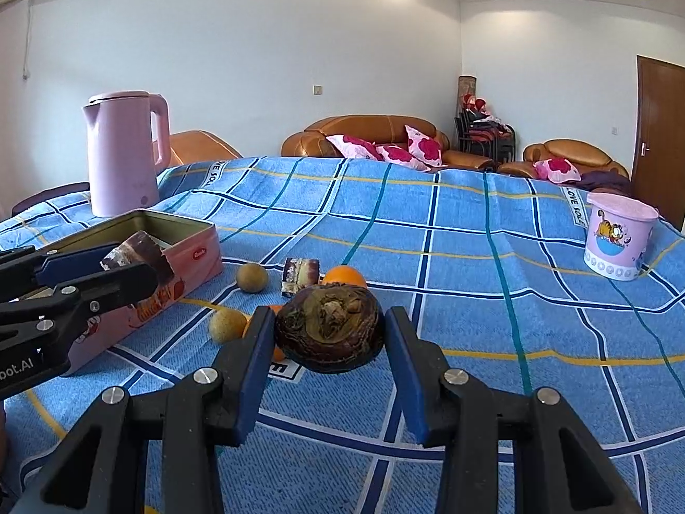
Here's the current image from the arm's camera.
- narrower than 2 centimetres, the brown corm near 329,329? Answer yes or no.
- no
